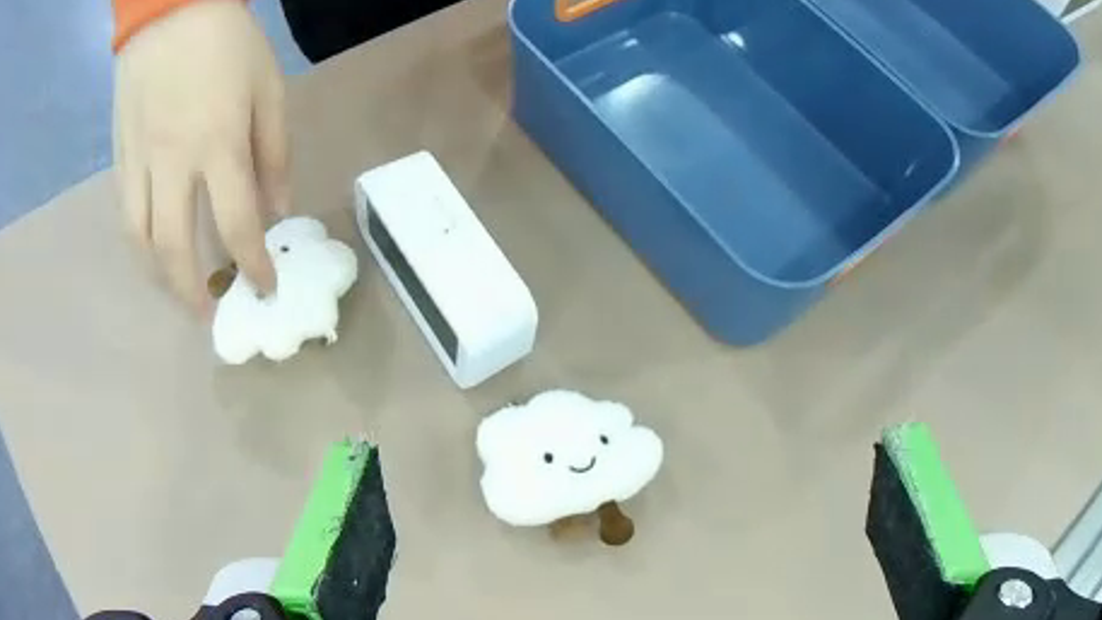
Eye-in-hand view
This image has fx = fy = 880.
### Which of these is bigger in the real scene: the fluffy white plush at pixel [565, 452] or the white case at pixel [464, 293]?
the white case

### Is the fluffy white plush at pixel [565, 452] small enough across to fit a 0.04 meters opening? True or false?
false

